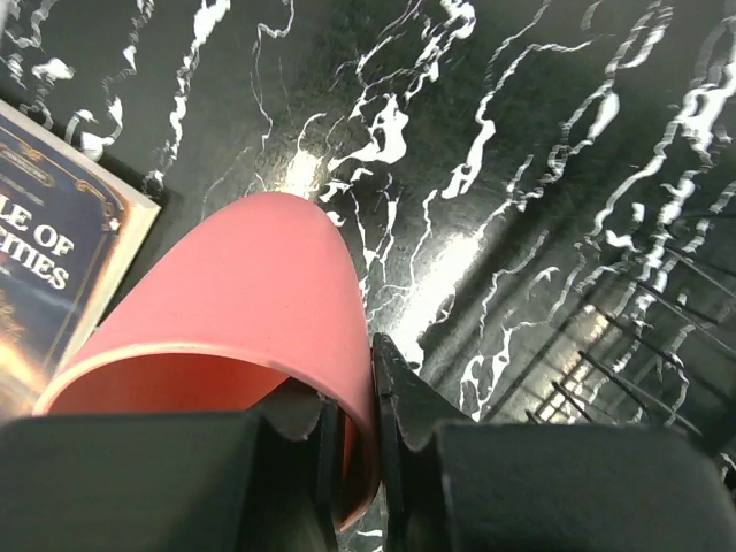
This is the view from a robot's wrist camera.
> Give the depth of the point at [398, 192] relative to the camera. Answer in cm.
28.2
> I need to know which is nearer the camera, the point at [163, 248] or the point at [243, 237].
point at [243, 237]
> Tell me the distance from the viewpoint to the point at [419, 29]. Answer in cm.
25.8
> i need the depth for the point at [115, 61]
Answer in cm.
26.9
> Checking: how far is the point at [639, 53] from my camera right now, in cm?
25.6
